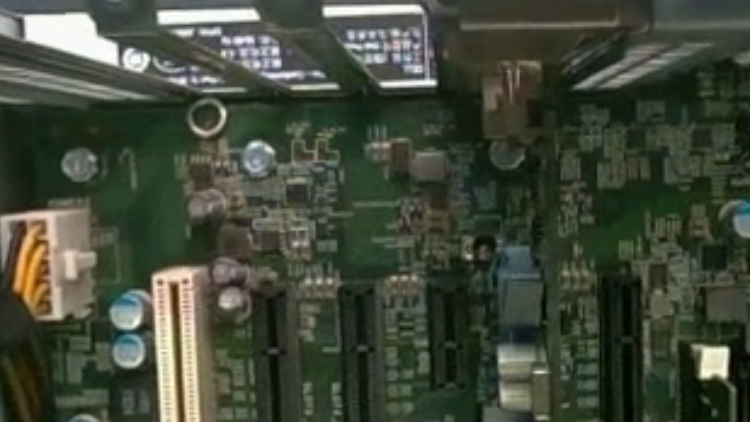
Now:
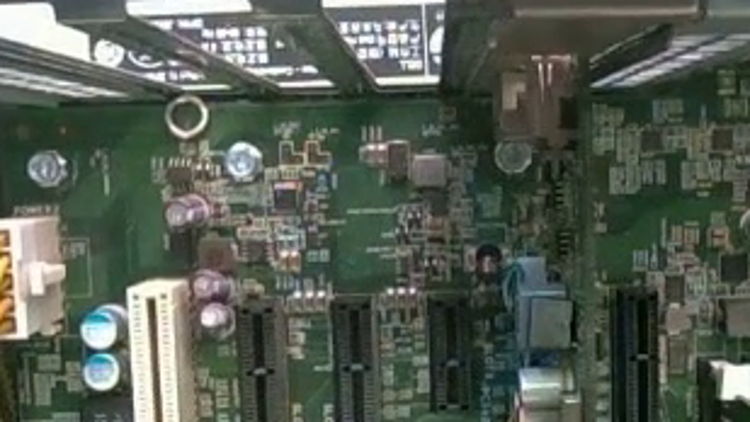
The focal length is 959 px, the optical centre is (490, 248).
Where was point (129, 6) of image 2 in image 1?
[158, 17]
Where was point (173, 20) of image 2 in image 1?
[194, 28]
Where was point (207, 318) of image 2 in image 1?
[225, 302]
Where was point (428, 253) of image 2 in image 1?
[428, 243]
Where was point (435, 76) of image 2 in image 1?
[434, 79]
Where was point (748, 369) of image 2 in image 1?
[724, 351]
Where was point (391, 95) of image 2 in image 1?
[394, 97]
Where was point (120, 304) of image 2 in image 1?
[145, 289]
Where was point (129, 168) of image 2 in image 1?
[154, 164]
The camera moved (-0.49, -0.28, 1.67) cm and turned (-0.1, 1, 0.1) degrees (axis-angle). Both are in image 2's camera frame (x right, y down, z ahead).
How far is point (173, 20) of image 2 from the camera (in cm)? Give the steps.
In image 1: (194, 28)
Lens distortion: small
Corrected for the turn = (194, 28) rotated by (0.1, -1, -0.1) degrees = (175, 26)
Disparity in y = 26 − 20 = 6 px, too small to triangulate
Depth ≈ 10.9 cm
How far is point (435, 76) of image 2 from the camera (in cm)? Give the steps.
In image 1: (434, 79)
Lens distortion: small
Corrected for the turn = (434, 79) rotated by (0.1, -1, -0.1) degrees = (417, 77)
Disparity in x = 417 − 435 = -18 px
Pixels from centre = 417 − 490 = -73 px
Depth = (focal length × move right − pixels from centre × move ahead) / disparity = (959 × (-0.49) − (-73) × 1.67) / (-18) = (-469.91 − (-121.91)) / (-18) = -348 / (-18) = 19.3 cm
